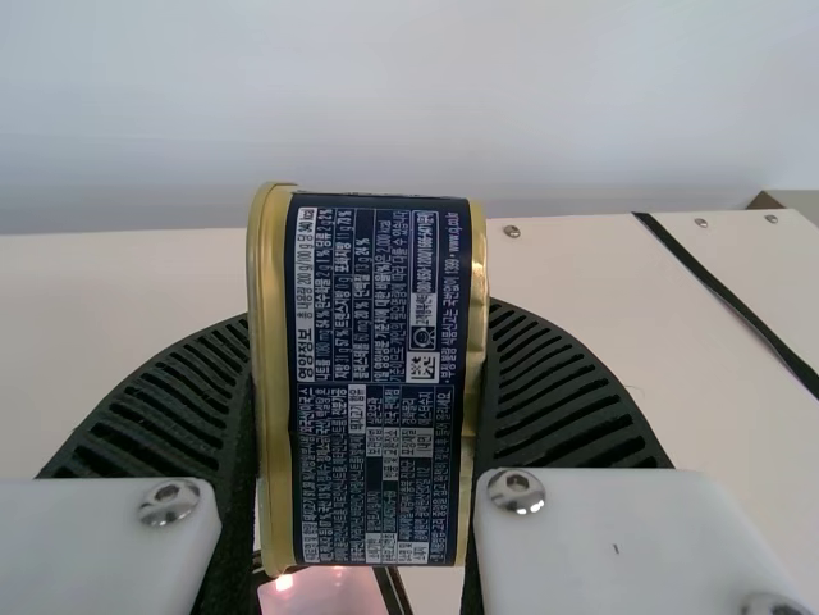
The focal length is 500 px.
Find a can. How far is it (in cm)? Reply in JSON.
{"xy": [371, 385], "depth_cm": 10.2}
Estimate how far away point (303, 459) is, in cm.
10.5
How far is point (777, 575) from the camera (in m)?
0.056
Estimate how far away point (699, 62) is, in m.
0.454
